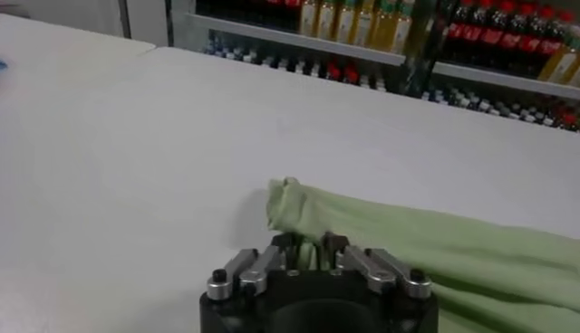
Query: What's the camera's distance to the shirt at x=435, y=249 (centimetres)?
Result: 27.3cm.
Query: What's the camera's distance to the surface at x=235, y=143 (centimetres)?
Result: 36.4cm.
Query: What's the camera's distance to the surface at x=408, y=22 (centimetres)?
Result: 111.6cm.
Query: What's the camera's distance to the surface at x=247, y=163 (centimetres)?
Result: 33.8cm.
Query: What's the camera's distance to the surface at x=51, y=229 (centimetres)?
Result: 23.9cm.
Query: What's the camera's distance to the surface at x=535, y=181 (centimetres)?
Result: 39.2cm.
